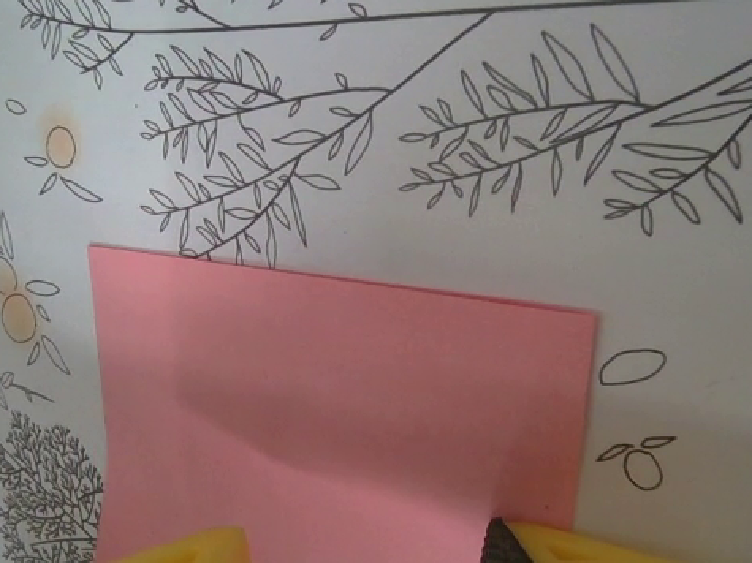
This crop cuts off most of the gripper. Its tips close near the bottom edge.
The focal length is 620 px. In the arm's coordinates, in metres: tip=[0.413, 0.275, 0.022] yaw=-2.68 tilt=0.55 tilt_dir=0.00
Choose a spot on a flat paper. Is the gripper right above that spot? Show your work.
Flat paper: at (347, 396)
Where the gripper would land: (399, 524)
Gap right in the image ~ -0.009 m
Gap up in the image ~ 0.021 m
Image right, in the arm's axes = (cos(yaw), sin(yaw)) = (cos(-2.68), sin(-2.68)) = (-0.895, -0.445)
Image up, in the arm's axes = (-sin(yaw), cos(yaw)) = (0.445, -0.895)
Move = gap right * image right + gap up * image up = -0.009 * (-0.895, -0.445) + 0.021 * (0.445, -0.895) = (0.017, -0.015) m
New position = tip + move = (0.413, 0.275) + (0.017, -0.015) = (0.430, 0.260) m
Distance to move = sqrt(0.017**2 + (-0.015)**2) = 0.023 m
Lined up (within 0.02 m)? 0.023 >= 0.02, so no
